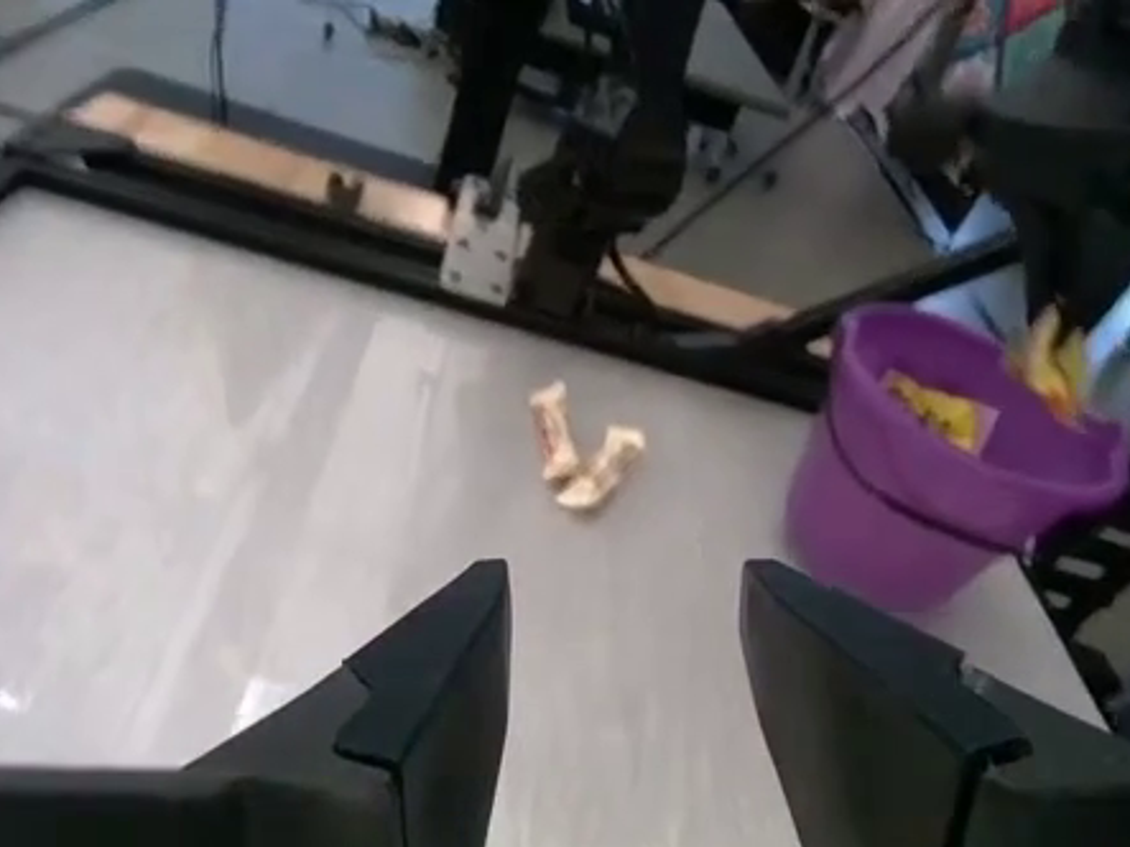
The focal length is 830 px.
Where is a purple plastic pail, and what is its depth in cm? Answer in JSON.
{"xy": [906, 511], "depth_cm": 43.0}
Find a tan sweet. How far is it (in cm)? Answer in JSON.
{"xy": [616, 457], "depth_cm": 50.3}
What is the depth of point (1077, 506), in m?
0.401
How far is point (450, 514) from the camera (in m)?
0.446
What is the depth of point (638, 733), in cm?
38.1
